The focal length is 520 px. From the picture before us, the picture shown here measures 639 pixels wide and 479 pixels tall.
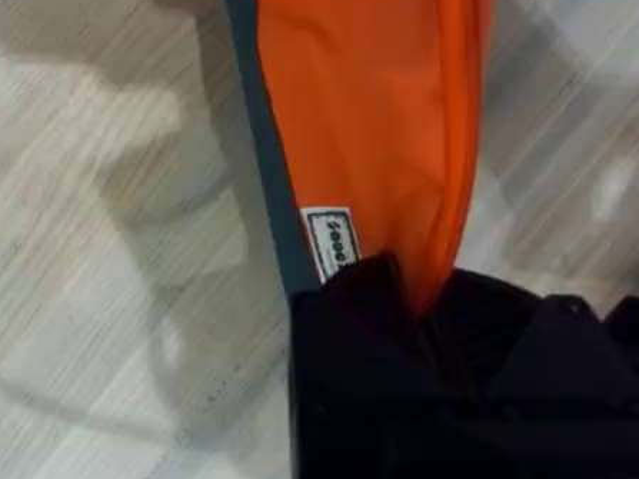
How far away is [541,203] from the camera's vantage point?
304 millimetres

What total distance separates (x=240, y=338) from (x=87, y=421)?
0.268 ft

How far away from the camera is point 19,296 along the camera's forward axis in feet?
0.71

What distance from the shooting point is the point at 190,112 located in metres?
0.22

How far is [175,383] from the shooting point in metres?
0.25

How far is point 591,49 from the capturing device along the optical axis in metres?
0.29

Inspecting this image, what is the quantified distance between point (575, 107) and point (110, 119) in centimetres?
24.2

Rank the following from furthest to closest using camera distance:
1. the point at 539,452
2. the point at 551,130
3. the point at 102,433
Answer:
the point at 551,130
the point at 102,433
the point at 539,452

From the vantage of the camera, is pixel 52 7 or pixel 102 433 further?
pixel 102 433

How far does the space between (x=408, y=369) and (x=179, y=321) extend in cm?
14.9

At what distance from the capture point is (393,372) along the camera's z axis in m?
0.12

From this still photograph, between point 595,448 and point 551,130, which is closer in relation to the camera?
point 595,448

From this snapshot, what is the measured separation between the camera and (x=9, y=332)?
0.714 ft

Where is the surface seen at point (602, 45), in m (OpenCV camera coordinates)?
(0.151, -0.104, 0.292)

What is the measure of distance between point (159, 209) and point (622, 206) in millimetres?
270

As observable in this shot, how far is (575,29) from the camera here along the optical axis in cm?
28.3

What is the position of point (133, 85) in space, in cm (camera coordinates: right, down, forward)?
(-7.8, -6.5, 21.3)

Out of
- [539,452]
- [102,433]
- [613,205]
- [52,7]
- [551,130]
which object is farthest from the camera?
[613,205]

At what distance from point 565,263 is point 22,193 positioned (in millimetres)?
293

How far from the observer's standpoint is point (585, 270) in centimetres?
32.8

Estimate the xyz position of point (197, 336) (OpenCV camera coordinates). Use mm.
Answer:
(-59, 47, 249)

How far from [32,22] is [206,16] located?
0.07 metres

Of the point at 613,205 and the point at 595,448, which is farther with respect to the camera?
the point at 613,205
